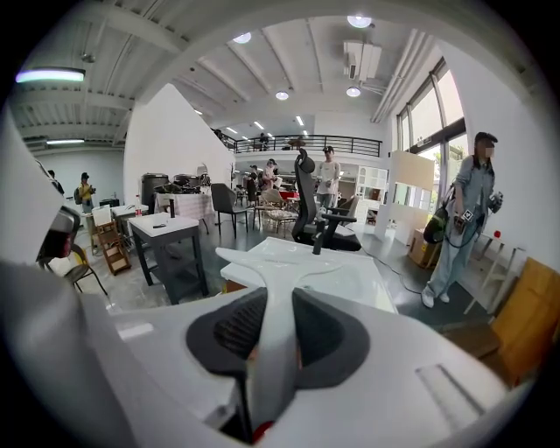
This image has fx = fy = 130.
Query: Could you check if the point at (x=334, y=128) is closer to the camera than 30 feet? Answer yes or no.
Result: Yes
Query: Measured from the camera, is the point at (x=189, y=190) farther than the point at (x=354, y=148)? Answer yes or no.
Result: No
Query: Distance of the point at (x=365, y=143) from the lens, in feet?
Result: 14.0
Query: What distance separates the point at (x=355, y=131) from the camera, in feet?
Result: 14.2
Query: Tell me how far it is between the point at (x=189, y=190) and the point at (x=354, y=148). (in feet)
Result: 18.9
